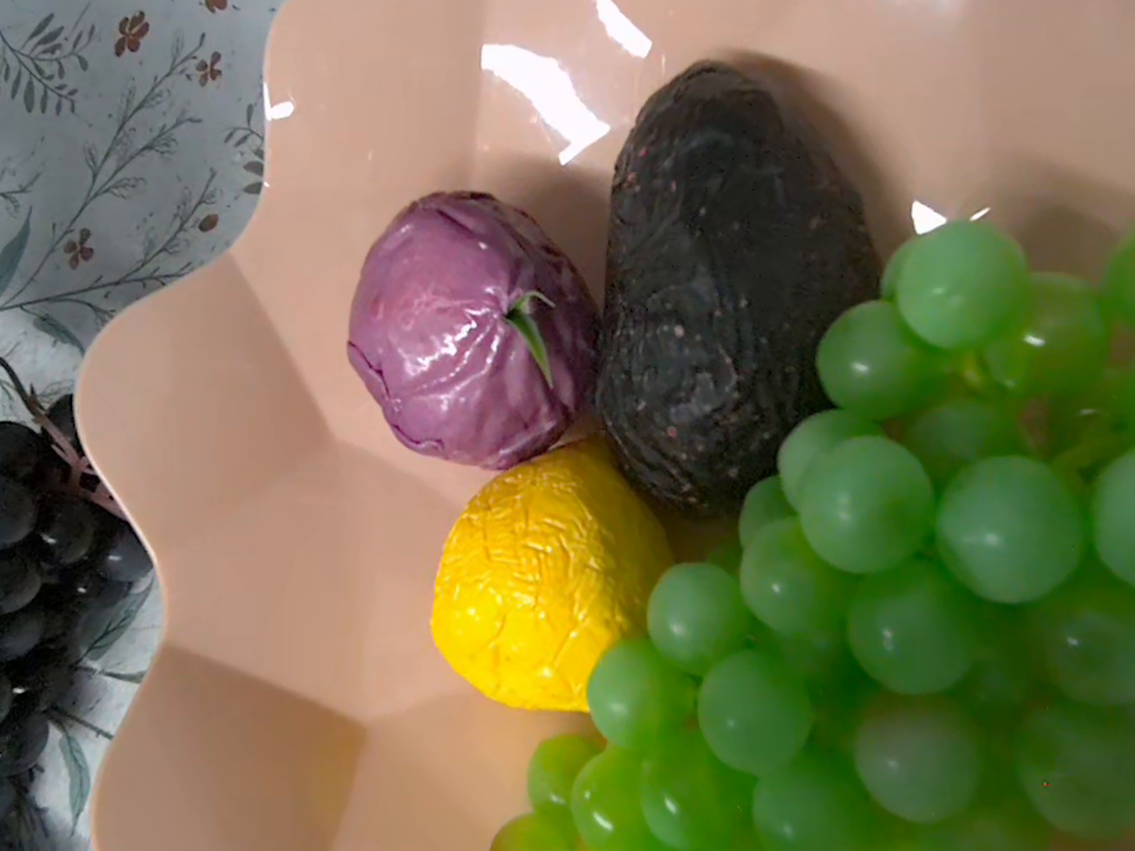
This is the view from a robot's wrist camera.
**For an arm entering from the left edge of the camera's view, which of the lemon or the avocado is first in line?
[A] the lemon [B] the avocado**
[A]

**From the camera's view, which of the two is not the rightmost: the avocado or the lemon?
[A] the avocado [B] the lemon**
[B]

**Would a gripper nudging the fruit bowl at (1035, 68) straight to the image's closest side edge push it left or right?
[A] left [B] right**
[B]

**If the photo were mistakenly rotated 180 degrees and then flipped top-to-bottom, which side of centre would the fruit bowl at (1035, 68) be on, right or left?
[A] left [B] right**
[A]

**A caption banner slides in from one edge of the photo. From which edge, bottom or top, must it come to cover the lemon before the avocado?
[A] bottom [B] top**
[A]

